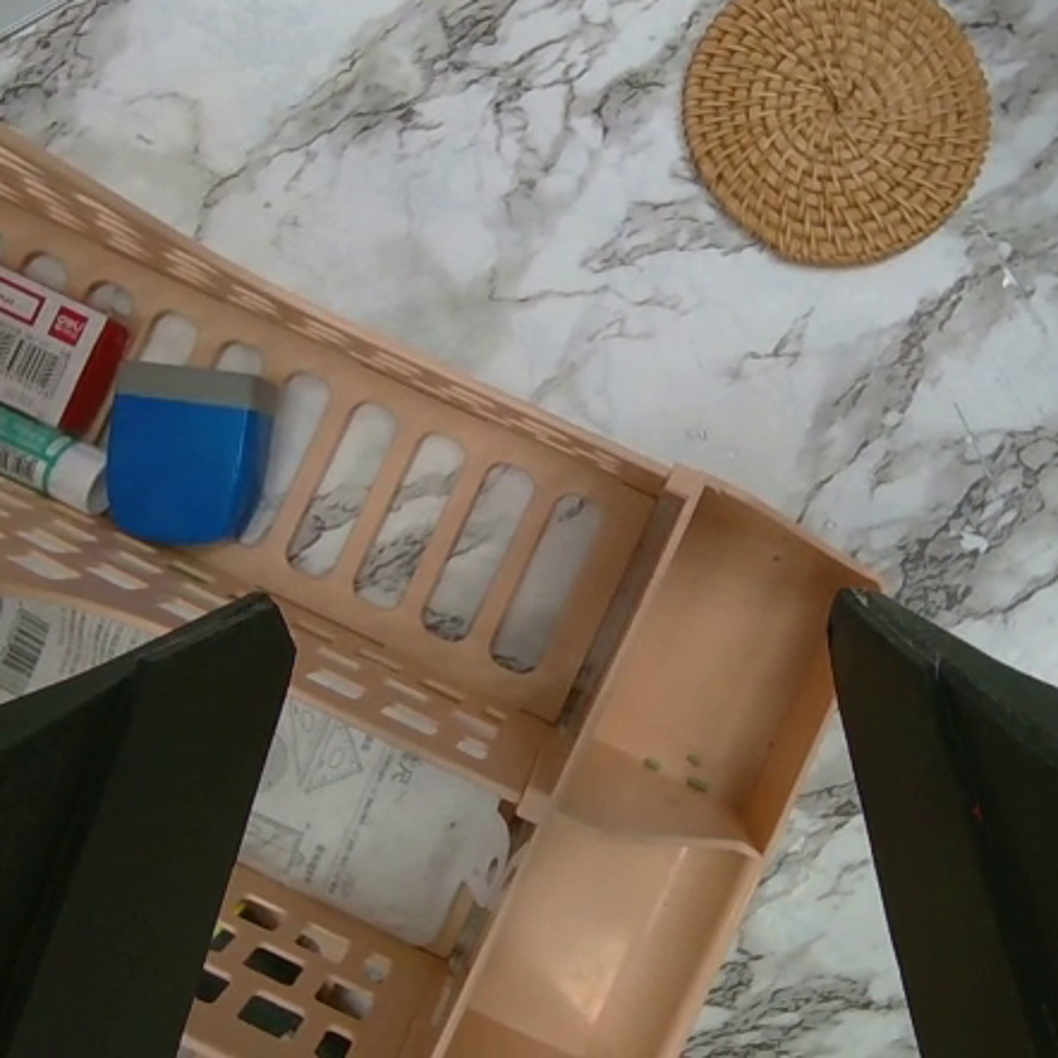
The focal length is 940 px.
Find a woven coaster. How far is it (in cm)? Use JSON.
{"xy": [836, 89], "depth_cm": 30.0}
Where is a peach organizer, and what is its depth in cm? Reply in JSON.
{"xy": [645, 757], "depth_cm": 29.5}
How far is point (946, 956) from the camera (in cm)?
10.2
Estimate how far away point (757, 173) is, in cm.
30.1
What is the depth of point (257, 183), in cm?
30.6
